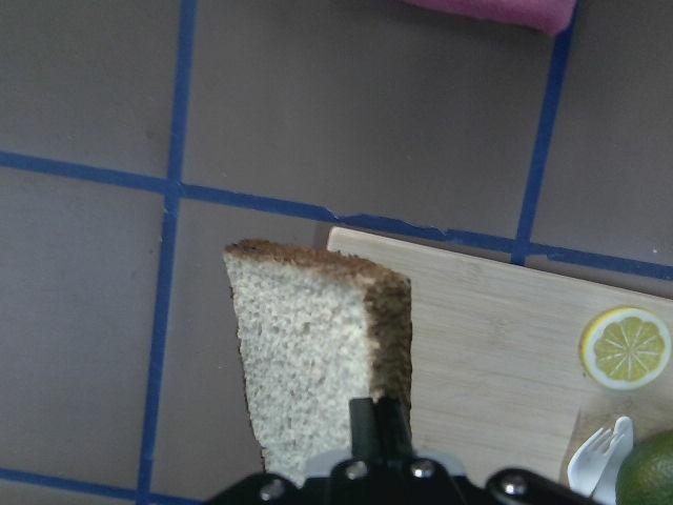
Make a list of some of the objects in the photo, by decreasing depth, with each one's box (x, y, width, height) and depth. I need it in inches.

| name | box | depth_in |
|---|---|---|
| white plastic fork | [568, 427, 56, 70] | 13.8 |
| wooden cutting board | [328, 228, 345, 257] | 13.3 |
| lemon slice | [580, 307, 91, 83] | 13.3 |

